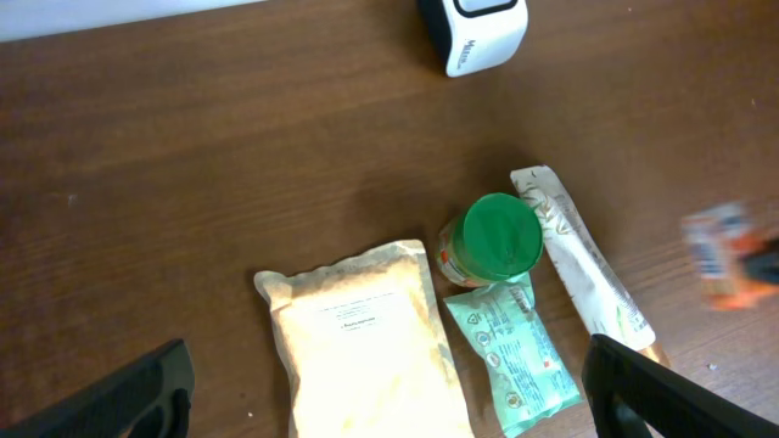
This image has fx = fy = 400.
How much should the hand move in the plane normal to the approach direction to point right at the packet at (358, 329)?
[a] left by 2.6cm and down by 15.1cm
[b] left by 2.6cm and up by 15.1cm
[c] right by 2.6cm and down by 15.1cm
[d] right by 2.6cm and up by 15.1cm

[a] left by 2.6cm and down by 15.1cm

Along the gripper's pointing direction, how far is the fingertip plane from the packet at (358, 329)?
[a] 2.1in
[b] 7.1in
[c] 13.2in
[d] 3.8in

[b] 7.1in

